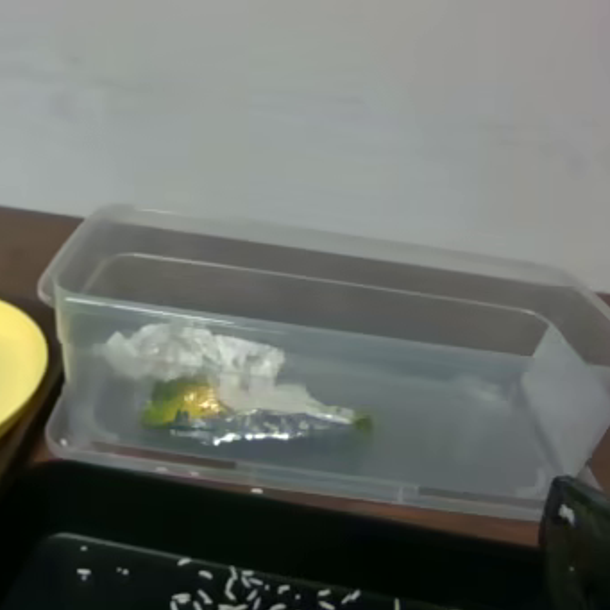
Forward gap along the gripper's pointing direction between gripper tips and the tissue near 197,351?
a: 0.105 m
b: 0.372 m
c: 0.700 m
d: 0.198 m
d
For this frame, decide whether the end effector is aligned with the tissue near 197,351 to within 0.05 m.
a: No
b: Yes
a
